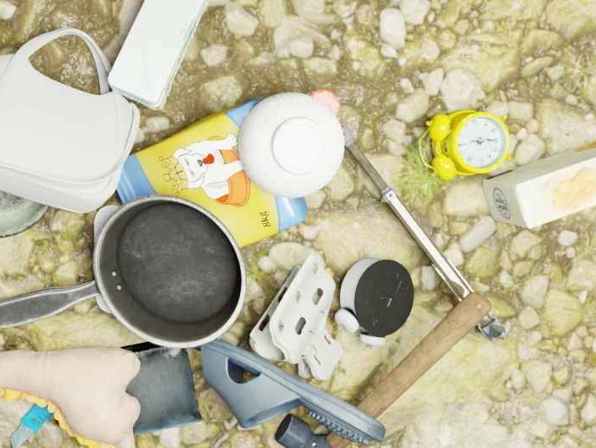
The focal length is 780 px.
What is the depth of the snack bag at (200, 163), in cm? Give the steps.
Edge pixels: (124, 163), (260, 101)
Physical size ≈ 18.0 cm
Apparent size = √((260 − 124)² + (163 − 101)²) = 149 px
Distance from the camera = focal length × physical size / apparent size = 780 × 18.0 / 149 = 94.2 cm
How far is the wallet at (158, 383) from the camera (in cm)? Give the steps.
Edge pixels: (147, 342), (166, 429)
Physical size ≈ 11.3 cm
Apparent size = √((166 − 147)² + (429 − 342)²) = 89 px
Distance from the camera = focal length × physical size / apparent size = 780 × 11.3 / 89 = 99.0 cm
